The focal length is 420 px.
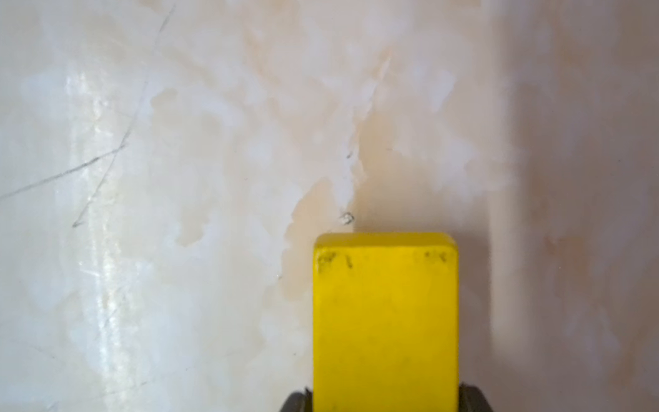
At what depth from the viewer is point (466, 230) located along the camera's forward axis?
11.2cm

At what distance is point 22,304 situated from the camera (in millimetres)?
115

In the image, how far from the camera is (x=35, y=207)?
0.112 m

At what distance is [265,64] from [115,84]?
0.119 feet

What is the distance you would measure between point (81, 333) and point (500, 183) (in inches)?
4.45

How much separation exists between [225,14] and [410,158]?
5.8 cm

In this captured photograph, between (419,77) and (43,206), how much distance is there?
0.098 m

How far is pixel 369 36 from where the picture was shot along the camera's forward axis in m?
0.108

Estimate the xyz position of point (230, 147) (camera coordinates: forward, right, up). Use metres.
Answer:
(0.111, -0.024, 0.014)

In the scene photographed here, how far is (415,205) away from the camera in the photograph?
4.39 inches

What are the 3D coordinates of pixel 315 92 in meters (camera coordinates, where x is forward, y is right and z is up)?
(0.109, -0.003, 0.028)

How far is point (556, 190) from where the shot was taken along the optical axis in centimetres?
11.1

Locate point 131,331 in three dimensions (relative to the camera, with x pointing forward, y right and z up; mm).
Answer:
(115, -48, -28)

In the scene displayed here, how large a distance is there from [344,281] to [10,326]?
0.277ft

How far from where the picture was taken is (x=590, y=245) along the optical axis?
112mm

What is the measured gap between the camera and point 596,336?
0.115 m

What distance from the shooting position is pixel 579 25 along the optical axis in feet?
0.350

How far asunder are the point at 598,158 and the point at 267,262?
0.096 meters
